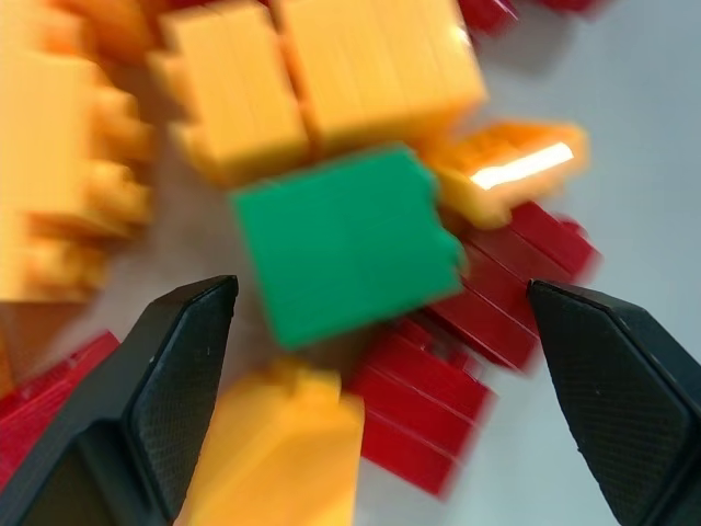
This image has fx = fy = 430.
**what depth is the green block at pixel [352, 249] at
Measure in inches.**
The green block at pixel [352, 249] appears at a camera distance of 3.4 in.

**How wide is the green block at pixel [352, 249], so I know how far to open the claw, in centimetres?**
From the image, the width of the green block at pixel [352, 249] is estimated at 3.7 cm.

